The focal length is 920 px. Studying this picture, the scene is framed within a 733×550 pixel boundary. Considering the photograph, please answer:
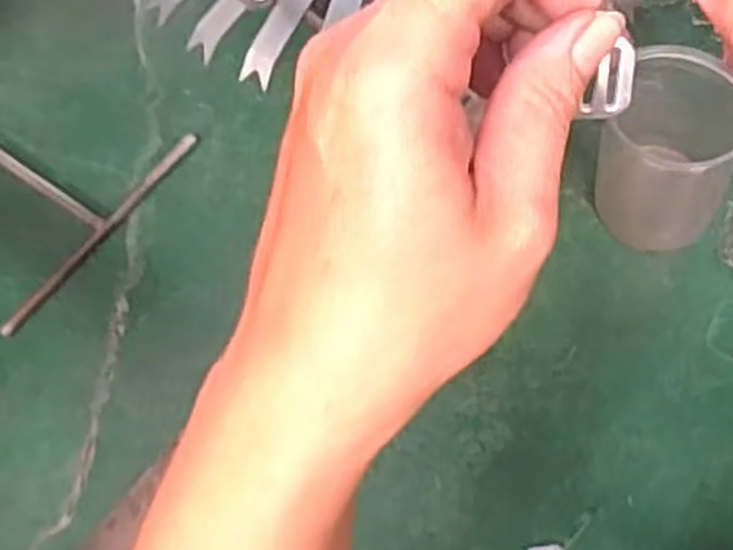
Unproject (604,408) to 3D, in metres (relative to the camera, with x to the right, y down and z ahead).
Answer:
(0.173, 0.096, 0.660)

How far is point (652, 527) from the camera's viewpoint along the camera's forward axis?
61.8 centimetres

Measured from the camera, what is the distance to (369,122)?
0.590 ft

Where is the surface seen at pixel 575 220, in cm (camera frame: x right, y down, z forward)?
(16.7, -4.3, 71.4)

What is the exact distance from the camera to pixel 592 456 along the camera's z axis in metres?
0.647

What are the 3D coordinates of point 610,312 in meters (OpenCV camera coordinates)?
(0.187, 0.029, 0.687)

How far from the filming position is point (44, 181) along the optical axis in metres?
0.807

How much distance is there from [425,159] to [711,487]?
0.529 metres

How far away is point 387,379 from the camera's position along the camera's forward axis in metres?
0.193

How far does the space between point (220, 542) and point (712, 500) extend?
501 millimetres

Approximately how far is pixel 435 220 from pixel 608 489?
504 millimetres

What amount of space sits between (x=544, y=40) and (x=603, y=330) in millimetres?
509

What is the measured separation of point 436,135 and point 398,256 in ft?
0.082

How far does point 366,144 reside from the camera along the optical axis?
7.11 inches

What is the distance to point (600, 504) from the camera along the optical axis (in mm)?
631

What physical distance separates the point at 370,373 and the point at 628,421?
0.504 m

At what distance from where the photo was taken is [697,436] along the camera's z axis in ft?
2.099

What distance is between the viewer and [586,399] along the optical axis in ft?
2.181
